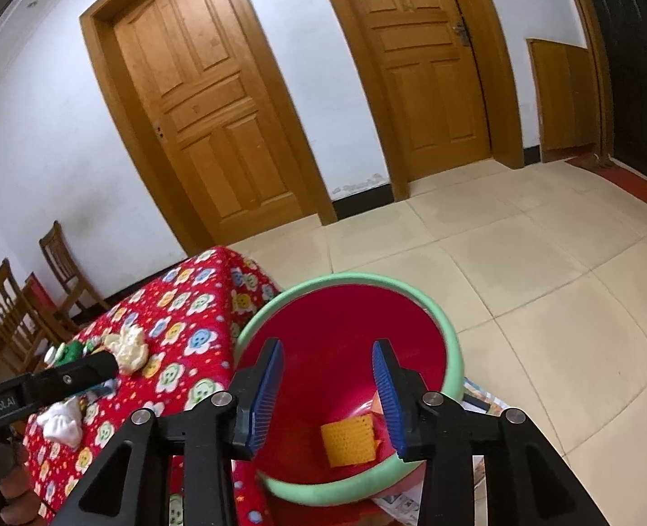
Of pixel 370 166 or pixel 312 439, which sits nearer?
pixel 312 439

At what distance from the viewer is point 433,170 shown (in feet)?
5.573

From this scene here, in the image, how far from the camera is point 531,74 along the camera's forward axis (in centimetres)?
107.5

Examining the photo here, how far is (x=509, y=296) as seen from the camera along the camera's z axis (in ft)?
2.642

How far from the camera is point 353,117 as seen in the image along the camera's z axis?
4.249 ft

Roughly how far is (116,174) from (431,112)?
78.28 inches

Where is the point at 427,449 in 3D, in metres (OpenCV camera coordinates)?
(0.028, 0.051, 0.061)

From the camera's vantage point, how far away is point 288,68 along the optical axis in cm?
112.4

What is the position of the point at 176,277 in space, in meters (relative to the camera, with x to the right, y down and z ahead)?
(-0.254, 0.023, 0.436)

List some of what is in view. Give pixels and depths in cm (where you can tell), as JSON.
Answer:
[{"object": "white crumpled tissue", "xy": [63, 423]}, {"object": "crumpled cream paper ball", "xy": [128, 347], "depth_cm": 25.1}]

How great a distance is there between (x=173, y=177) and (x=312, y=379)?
5.482ft

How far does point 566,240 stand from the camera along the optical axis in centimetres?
86.4

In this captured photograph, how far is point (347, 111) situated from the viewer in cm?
127.5

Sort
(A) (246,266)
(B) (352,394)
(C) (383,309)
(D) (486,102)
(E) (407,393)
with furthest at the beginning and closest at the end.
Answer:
1. (D) (486,102)
2. (A) (246,266)
3. (B) (352,394)
4. (C) (383,309)
5. (E) (407,393)

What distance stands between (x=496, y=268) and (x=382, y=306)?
2.798ft

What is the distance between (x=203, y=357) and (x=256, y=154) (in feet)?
5.045

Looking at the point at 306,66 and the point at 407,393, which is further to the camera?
the point at 306,66

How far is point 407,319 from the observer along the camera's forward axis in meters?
0.286
